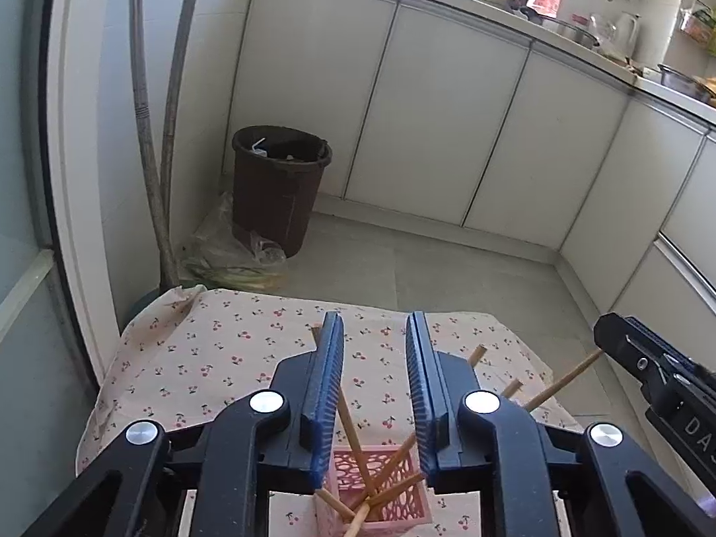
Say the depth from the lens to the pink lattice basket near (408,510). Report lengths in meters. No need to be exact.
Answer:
Around 0.28 m.
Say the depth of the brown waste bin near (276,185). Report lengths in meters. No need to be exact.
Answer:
Around 0.94 m.
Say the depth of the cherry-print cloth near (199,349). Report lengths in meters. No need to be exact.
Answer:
Around 0.46 m.
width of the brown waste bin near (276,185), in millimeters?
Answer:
Around 215 mm.
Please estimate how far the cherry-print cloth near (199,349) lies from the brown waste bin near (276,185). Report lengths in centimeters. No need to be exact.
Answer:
Around 54 cm.
